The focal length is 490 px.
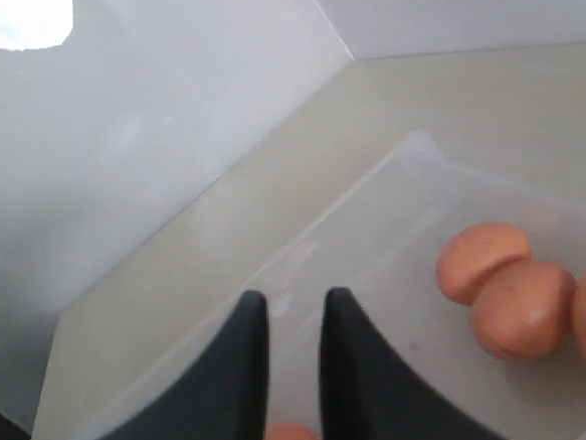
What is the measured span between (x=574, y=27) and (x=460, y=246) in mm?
304

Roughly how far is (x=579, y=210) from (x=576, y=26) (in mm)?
307

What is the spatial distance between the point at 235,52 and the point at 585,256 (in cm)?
66.5

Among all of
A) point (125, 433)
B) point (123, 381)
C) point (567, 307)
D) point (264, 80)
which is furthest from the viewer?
point (264, 80)

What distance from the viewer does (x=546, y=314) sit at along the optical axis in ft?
0.80

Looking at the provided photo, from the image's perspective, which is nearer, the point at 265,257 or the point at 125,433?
the point at 125,433

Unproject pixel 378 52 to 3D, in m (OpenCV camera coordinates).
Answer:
(0.139, -0.272, 0.797)

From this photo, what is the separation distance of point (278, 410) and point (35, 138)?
0.59 m

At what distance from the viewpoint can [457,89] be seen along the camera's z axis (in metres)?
0.56

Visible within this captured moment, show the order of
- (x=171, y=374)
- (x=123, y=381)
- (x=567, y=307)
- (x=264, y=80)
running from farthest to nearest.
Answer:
(x=264, y=80) → (x=123, y=381) → (x=171, y=374) → (x=567, y=307)

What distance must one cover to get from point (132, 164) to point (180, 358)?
0.50 meters

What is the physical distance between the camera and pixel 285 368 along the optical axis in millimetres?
380

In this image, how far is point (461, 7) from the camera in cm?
55.8

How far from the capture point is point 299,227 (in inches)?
21.46

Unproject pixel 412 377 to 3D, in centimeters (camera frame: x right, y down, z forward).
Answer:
(1.9, 2.5, 8.2)

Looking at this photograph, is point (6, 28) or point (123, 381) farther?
point (6, 28)

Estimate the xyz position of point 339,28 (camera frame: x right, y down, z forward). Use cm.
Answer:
(8.0, -33.0, 84.2)

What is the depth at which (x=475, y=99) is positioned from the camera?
51.5 centimetres

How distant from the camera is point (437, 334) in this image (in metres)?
0.32

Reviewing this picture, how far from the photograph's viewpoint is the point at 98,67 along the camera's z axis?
739 mm

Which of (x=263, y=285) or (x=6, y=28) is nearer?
(x=263, y=285)

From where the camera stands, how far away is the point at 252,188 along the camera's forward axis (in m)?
0.72

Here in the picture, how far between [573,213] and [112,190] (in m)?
0.70
